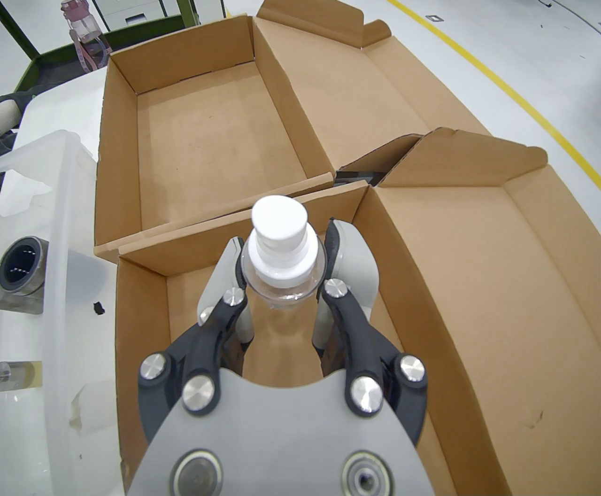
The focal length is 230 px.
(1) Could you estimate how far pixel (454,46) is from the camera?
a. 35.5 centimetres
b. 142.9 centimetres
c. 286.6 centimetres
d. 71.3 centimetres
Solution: b
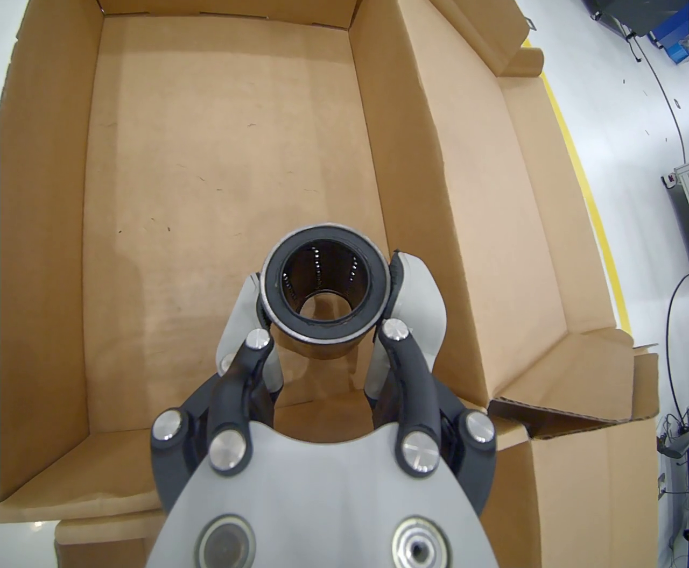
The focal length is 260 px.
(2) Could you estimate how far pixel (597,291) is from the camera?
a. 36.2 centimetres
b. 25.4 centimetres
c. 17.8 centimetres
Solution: b
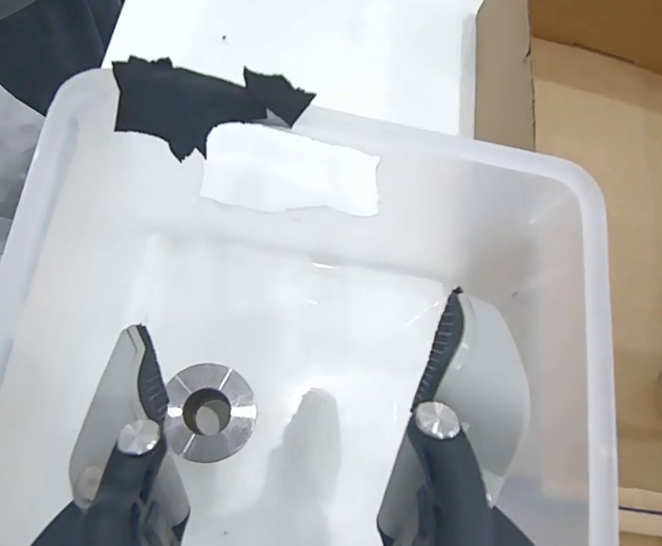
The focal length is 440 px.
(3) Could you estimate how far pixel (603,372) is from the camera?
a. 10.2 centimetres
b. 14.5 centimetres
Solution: b
